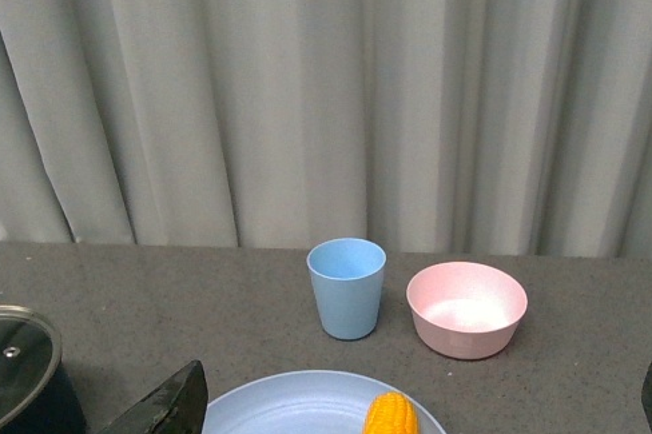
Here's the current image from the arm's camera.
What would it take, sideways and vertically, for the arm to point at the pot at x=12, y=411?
Approximately 25.2 cm to the left and 20.2 cm down.
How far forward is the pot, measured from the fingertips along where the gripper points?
Approx. 18.0 cm.
